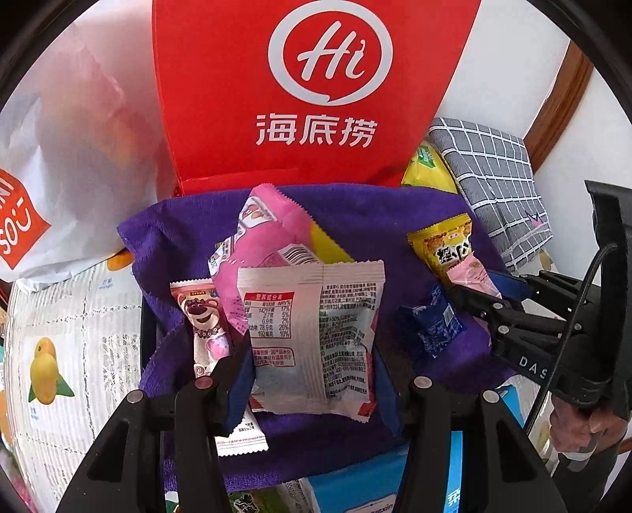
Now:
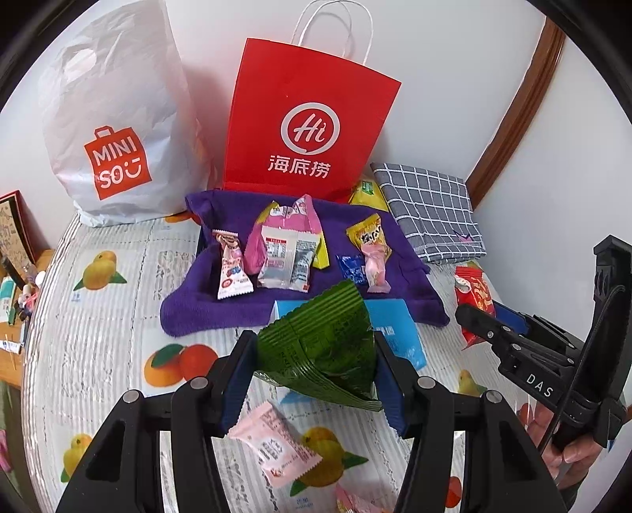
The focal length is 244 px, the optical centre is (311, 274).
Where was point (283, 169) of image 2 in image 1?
[287, 138]
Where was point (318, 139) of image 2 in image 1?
[352, 73]
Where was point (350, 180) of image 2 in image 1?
[411, 147]
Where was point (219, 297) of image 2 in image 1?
hidden
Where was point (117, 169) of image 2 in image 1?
[8, 223]
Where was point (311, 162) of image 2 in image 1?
[341, 119]
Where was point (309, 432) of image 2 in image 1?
out of view
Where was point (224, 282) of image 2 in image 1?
hidden
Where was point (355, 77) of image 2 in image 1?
out of view
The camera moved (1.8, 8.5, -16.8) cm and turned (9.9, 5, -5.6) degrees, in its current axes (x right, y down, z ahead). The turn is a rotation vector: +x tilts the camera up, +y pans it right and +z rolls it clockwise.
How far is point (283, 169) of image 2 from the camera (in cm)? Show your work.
Match in image 1: (287, 138)
Lens distortion: too large to triangulate
Depth: about 34.5 cm
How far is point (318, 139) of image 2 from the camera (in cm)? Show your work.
Match in image 1: (352, 73)
Lens distortion: too large to triangulate
Depth: about 31.3 cm
